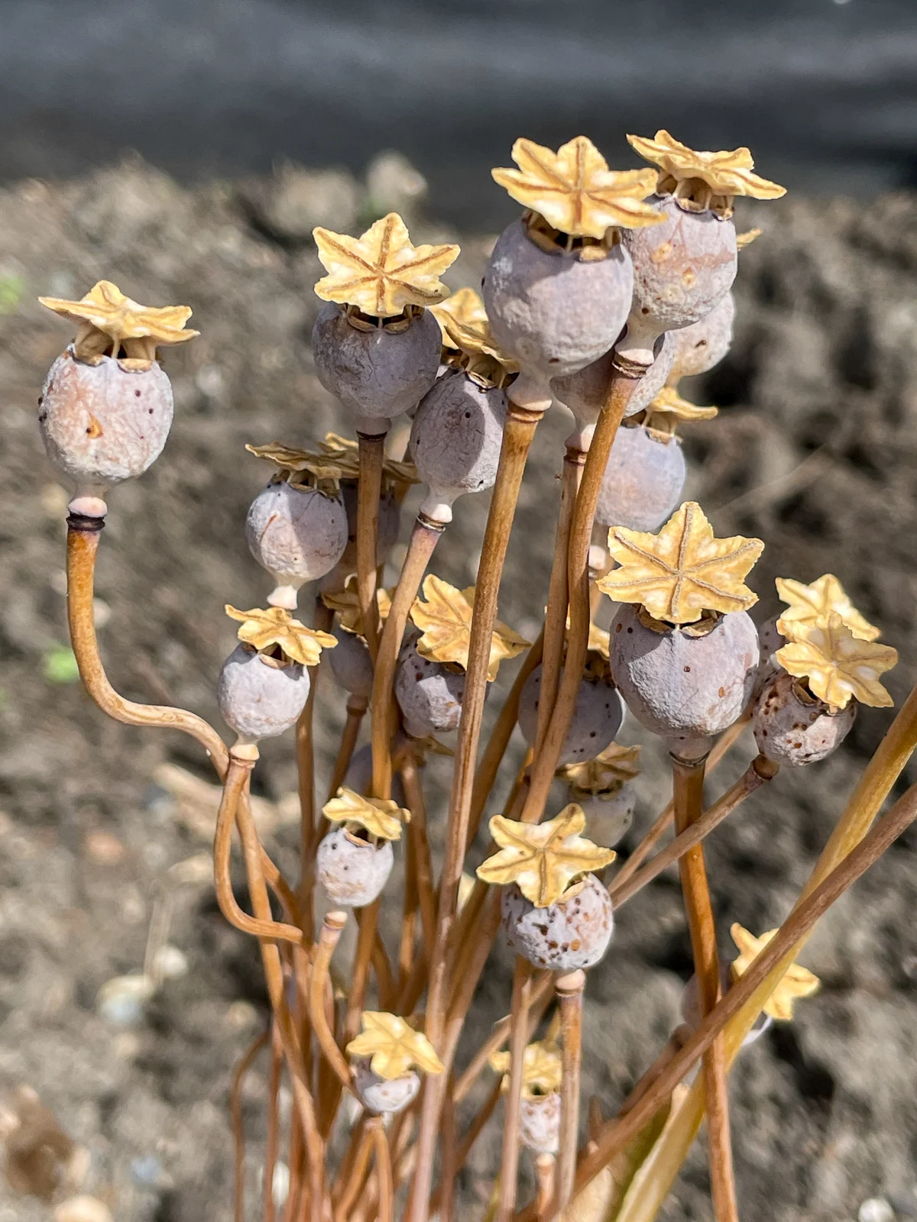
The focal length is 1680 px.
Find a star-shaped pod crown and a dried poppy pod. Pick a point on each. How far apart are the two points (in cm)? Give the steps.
Star-shaped pod crown: at (578, 189), depth: about 23.1 cm
Dried poppy pod: at (562, 263), depth: about 23.2 cm
Offset across the image: about 1.0 cm
Depth offset = 23.2 - 23.1 = 0.1 cm
Total distance = sqrt(offset across the image^2 + depth offset^2) = sqrt(1.0^2 + 0.1^2) = 1.0 cm
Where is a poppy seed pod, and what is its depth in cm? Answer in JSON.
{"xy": [554, 308], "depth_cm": 23.2}
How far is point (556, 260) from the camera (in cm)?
23.3
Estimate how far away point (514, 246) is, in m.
0.24
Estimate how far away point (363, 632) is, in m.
0.33
